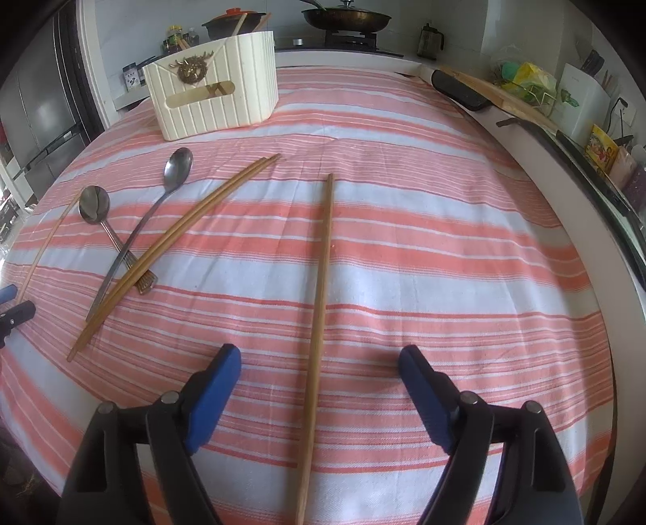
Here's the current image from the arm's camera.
1. In this picture, how far from the camera is the spot at pixel [213, 86] in cm? Answer in a sentence.
From the viewpoint of this photo, the spot at pixel [213, 86] is 20.7 centimeters away.
2. What is the direct line distance between the spot at pixel [428, 306] and the spot at pixel [362, 141] in cm? Answer in a sentence.
Going straight from the spot at pixel [428, 306] to the spot at pixel [362, 141] covers 19.0 centimeters.
3. What's the distance between the spot at pixel [505, 199] and the spot at pixel [202, 105] in cm? Answer in a sentence.
The spot at pixel [505, 199] and the spot at pixel [202, 105] are 36.0 centimeters apart.
4. i need the depth for the spot at pixel [505, 199]
I need it in cm. Answer in a sentence.
The spot at pixel [505, 199] appears at a camera distance of 18.9 centimeters.
5. is the spot at pixel [428, 306] further away than 32 centimeters from cam
Yes or no?
no
